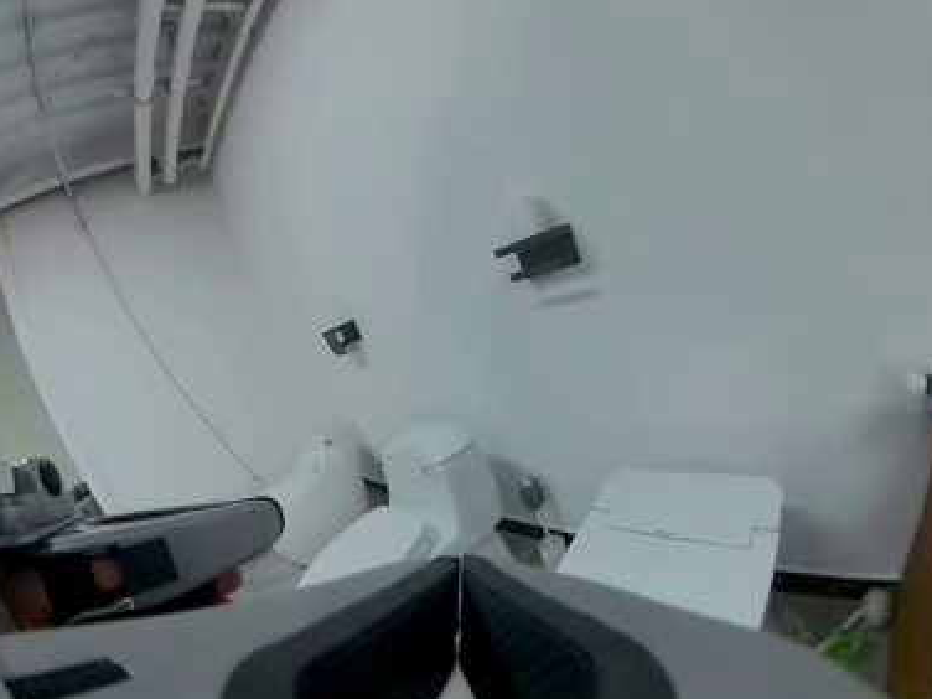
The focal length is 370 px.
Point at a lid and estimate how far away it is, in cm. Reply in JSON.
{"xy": [432, 442], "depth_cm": 114.8}
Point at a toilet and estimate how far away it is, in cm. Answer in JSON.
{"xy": [442, 509], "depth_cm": 114.9}
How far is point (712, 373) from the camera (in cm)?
68.5
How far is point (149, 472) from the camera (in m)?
2.03
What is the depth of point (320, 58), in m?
0.96
